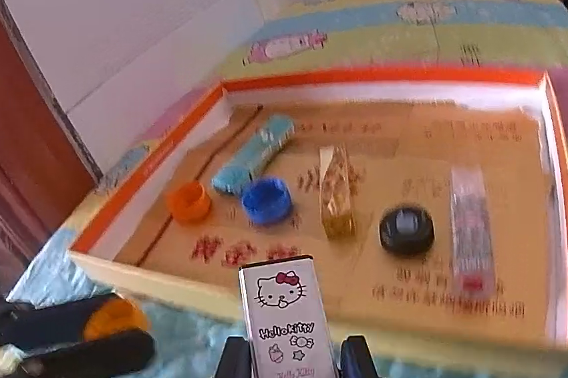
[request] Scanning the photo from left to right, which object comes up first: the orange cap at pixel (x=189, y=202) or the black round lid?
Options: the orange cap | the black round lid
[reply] the orange cap
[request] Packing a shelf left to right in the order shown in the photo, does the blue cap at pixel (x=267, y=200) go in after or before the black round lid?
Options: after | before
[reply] before
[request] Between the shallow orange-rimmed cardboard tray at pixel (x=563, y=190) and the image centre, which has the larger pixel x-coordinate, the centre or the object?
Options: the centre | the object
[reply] the object
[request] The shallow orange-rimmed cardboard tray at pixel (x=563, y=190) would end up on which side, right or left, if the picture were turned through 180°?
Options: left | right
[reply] left
